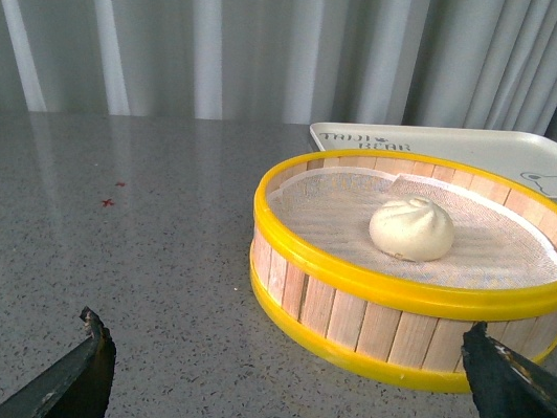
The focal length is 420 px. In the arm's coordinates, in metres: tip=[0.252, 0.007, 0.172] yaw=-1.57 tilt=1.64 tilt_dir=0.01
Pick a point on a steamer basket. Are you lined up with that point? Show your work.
Steamer basket: pixel (364, 312)
Going straight down, the gripper lands: below the image
Gap right in the image ≈ 0.055 m
Gap up in the image ≈ 0.104 m
Image right, in the arm's axes = (cos(yaw), sin(yaw)) = (cos(-1.57), sin(-1.57)) = (0.001, -1.000)
Image up, in the arm's axes = (-sin(yaw), cos(yaw)) = (1.000, 0.001)
Move = gap right · image right + gap up · image up = 0.055 · (0.001, -1.000) + 0.104 · (1.000, 0.001) = (0.104, -0.055) m
Goal = tip + move = (0.252, 0.007) + (0.104, -0.055) = (0.356, -0.048) m
Length of the move = √(0.104² + (-0.055)²) = 0.118 m
Lined up (within 0.02 m)? 0.118 ≥ 0.02, so no
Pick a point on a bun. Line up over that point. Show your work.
Bun: pixel (413, 227)
Going straight down, the gripper lands: below the image
Gap right in the image ≈ 0.105 m
Gap up in the image ≈ 0.183 m
Image right, in the arm's axes = (cos(yaw), sin(yaw)) = (cos(-1.57), sin(-1.57)) = (0.001, -1.000)
Image up, in the arm's axes = (-sin(yaw), cos(yaw)) = (1.000, 0.001)
Move = gap right · image right + gap up · image up = 0.105 · (0.001, -1.000) + 0.183 · (1.000, 0.001) = (0.183, -0.105) m
Goal = tip + move = (0.252, 0.007) + (0.183, -0.105) = (0.435, -0.098) m
Length of the move = √(0.183² + (-0.105)²) = 0.211 m
Lined up to begin with (within 0.02 m)? 0.211 ≥ 0.02, so no
